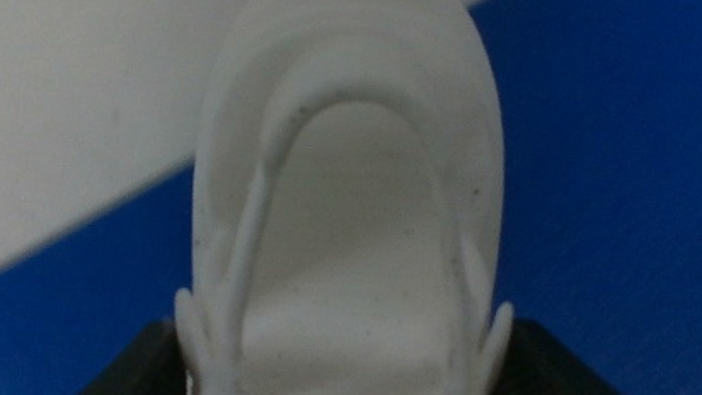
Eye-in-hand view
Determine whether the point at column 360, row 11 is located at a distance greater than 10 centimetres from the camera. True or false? True
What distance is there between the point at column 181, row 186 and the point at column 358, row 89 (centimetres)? 4.6
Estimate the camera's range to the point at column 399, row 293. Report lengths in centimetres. 14.5
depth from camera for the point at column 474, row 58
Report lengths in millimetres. 157
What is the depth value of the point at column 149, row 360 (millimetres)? 101
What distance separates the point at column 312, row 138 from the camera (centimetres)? 14.6
